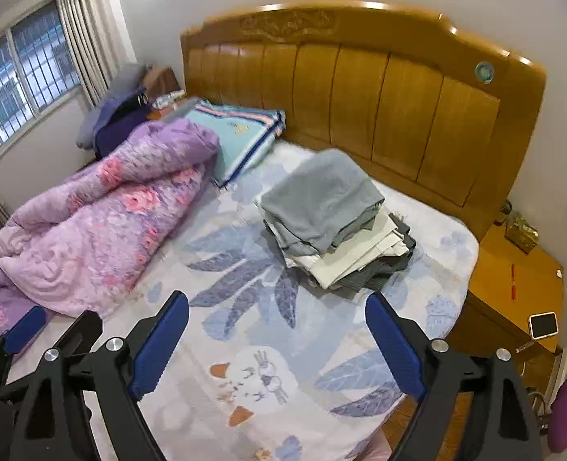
How distant is pixel (187, 269) from pixel (238, 330)?
1. 14 cm
2. 25 cm
2
Pixel (344, 209) or pixel (311, 63): which one is nearer the camera?
1. pixel (311, 63)
2. pixel (344, 209)
2
Say whether pixel (187, 269) is located less than 40 cm from the camera that shot this.
1. Yes
2. No
2
When you look at this photo, can you tell me which of the two, pixel (127, 223) or pixel (384, 29), is positioned farther away from the camera that took it?
1. pixel (127, 223)
2. pixel (384, 29)
1
What's the depth to pixel (238, 330)?
1. 97 cm
2. 56 cm
3. 32 cm
4. 171 cm
2
